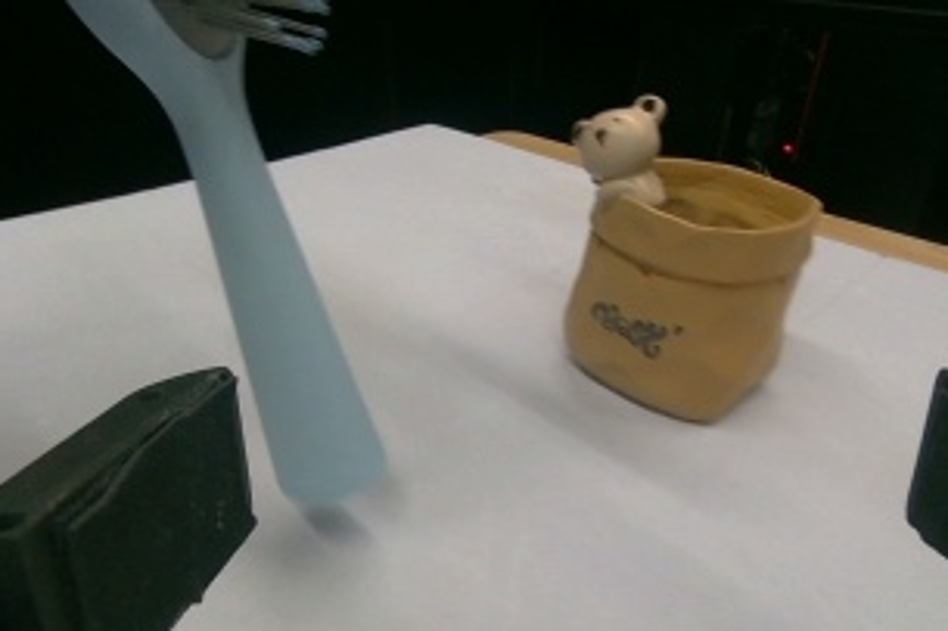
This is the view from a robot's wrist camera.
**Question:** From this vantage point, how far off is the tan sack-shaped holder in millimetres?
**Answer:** Approx. 219 millimeters

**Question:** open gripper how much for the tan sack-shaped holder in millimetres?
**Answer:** Approx. 73 millimeters

